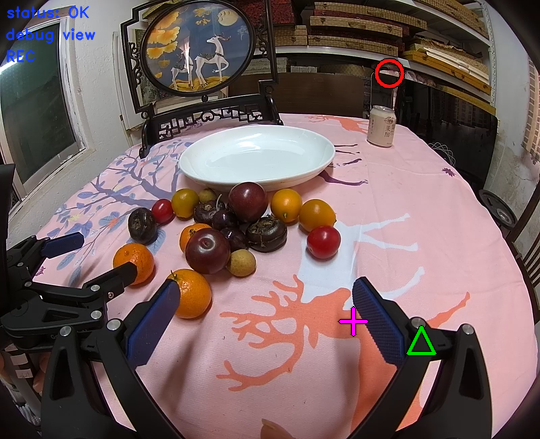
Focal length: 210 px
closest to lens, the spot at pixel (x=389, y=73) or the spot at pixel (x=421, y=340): the spot at pixel (x=421, y=340)
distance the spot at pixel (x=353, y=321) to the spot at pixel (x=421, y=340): 9.5 cm
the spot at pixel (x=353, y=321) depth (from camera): 13.9 cm
